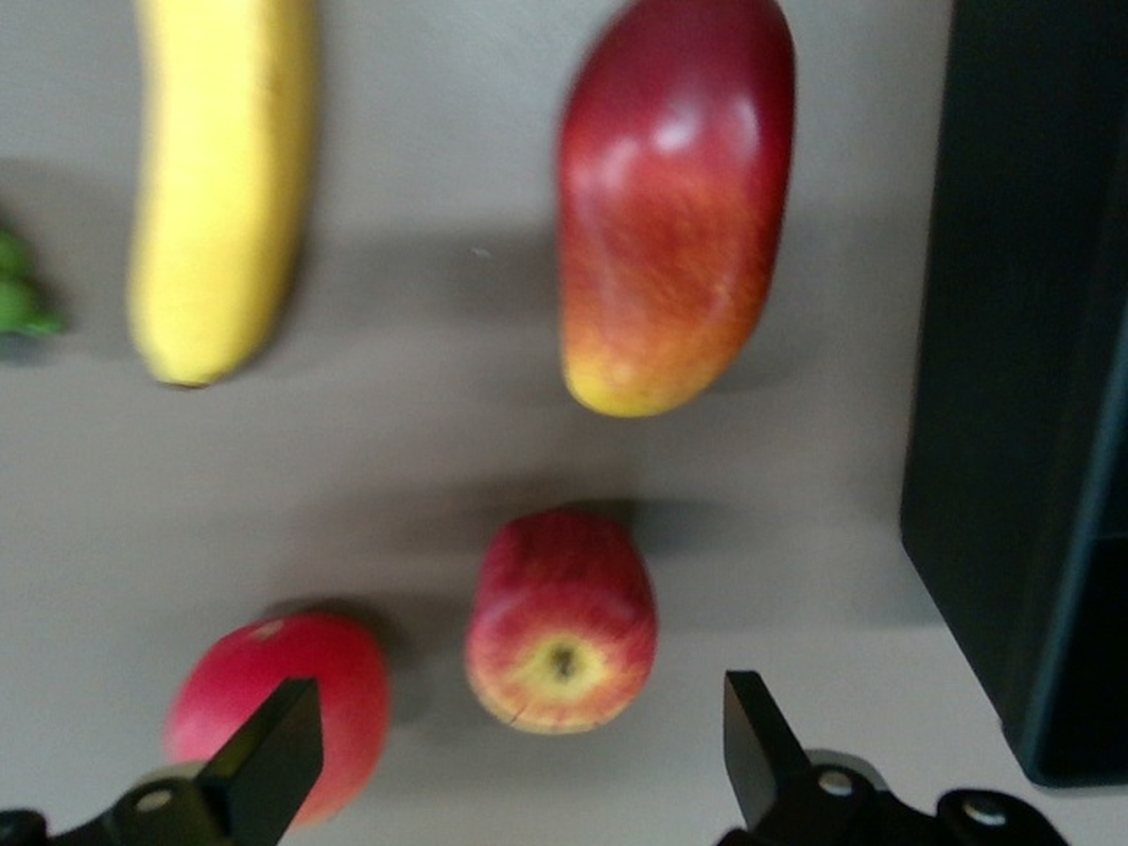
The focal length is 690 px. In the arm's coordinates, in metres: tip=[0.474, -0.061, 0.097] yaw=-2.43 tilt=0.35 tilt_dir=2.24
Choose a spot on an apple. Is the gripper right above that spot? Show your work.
Apple: at (561, 621)
Going straight down, the gripper lands at: (545, 476)
Offset right in the picture ≈ 0.007 m
Offset up in the picture ≈ -0.019 m
Picture right, in the arm's axes = (cos(yaw), sin(yaw)) = (cos(-2.43), sin(-2.43)) = (-0.757, -0.653)
Picture up, in the arm's axes = (-sin(yaw), cos(yaw)) = (0.653, -0.757)
Move = offset right × picture right + offset up × picture up = 0.007 × (-0.757, -0.653) + (-0.019) × (0.653, -0.757) = (-0.018, 0.010) m
New position = tip + move = (0.474, -0.061) + (-0.018, 0.010) = (0.456, -0.051) m
Distance to move = √((-0.018)² + 0.010²) = 0.021 m
Lined up (within 0.02 m)? 0.021 ≥ 0.02, so no
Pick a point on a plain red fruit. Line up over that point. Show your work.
Plain red fruit: at (353, 684)
Going straight down, the gripper lands at: (545, 476)
Offset right in the picture ≈ -0.073 m
Offset up in the picture ≈ -0.068 m
Picture right, in the arm's axes = (cos(yaw), sin(yaw)) = (cos(-2.43), sin(-2.43)) = (-0.757, -0.653)
Picture up, in the arm's axes = (-sin(yaw), cos(yaw)) = (0.653, -0.757)
Move = offset right × picture right + offset up × picture up = -0.073 × (-0.757, -0.653) + (-0.068) × (0.653, -0.757) = (0.011, 0.099) m
New position = tip + move = (0.474, -0.061) + (0.011, 0.099) = (0.485, 0.038) m
Distance to move = √(0.011² + 0.099²) = 0.100 m
Lined up already (within 0.02 m)? 0.100 ≥ 0.02, so no
